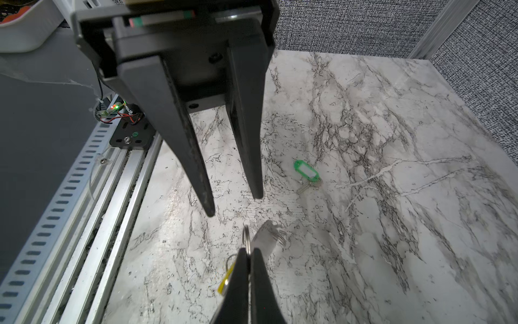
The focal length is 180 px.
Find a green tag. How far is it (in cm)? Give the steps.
Pixel: (303, 168)
Endpoints: (295, 161), (317, 180)
Span in pixels = sqrt((317 - 295)**2 + (180 - 161)**2) = 29 px
Actual span ~ 5.0 cm
Depth = focal length * actual span / span in pixels = 180 * 5.0 / 29 = 31.0 cm
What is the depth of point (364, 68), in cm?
51.0
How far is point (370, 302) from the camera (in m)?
0.235
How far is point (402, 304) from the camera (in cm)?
23.6
